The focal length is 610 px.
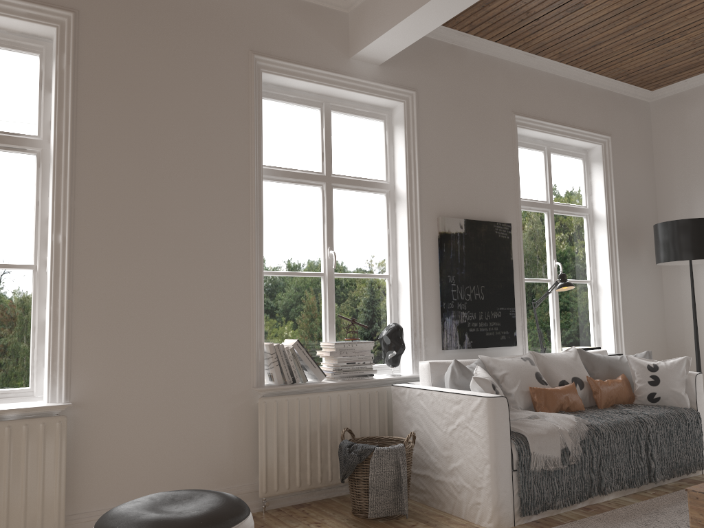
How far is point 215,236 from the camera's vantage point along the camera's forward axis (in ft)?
11.0

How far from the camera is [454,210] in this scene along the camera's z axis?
14.2 ft

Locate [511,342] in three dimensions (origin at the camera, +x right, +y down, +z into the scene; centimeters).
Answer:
(116, 57, 443)

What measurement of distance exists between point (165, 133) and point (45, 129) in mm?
584

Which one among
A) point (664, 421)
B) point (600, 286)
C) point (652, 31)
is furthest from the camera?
point (600, 286)

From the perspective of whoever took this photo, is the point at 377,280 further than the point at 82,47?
Yes

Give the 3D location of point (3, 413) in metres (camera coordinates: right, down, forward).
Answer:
(-1.54, 0.66, 2.70)

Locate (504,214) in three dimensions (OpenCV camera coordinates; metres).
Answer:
(1.14, -0.37, 4.57)

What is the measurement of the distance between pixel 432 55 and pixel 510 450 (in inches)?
108

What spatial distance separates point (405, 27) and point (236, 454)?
2.60 m

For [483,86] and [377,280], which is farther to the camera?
[483,86]

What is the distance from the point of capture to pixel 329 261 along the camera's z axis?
3931 millimetres

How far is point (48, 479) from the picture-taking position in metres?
2.75

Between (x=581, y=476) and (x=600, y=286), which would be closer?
(x=581, y=476)

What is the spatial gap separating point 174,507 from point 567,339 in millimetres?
3927

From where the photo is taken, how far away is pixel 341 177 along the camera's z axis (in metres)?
4.04

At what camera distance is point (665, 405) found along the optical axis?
13.0ft

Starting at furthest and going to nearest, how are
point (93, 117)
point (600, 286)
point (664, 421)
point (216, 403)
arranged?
point (600, 286) > point (664, 421) > point (216, 403) > point (93, 117)

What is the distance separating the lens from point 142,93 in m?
3.22

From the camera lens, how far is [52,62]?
3.14 m

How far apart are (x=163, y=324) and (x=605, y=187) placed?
397cm

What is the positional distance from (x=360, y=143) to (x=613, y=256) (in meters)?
2.56

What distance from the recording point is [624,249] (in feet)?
17.5
